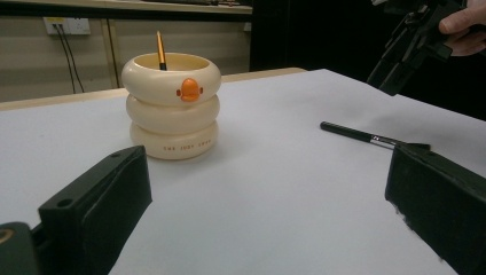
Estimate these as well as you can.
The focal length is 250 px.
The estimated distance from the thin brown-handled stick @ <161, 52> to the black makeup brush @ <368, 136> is 0.298 m.
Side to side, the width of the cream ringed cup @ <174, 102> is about 0.097 m.
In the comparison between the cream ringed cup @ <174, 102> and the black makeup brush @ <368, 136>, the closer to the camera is the cream ringed cup.
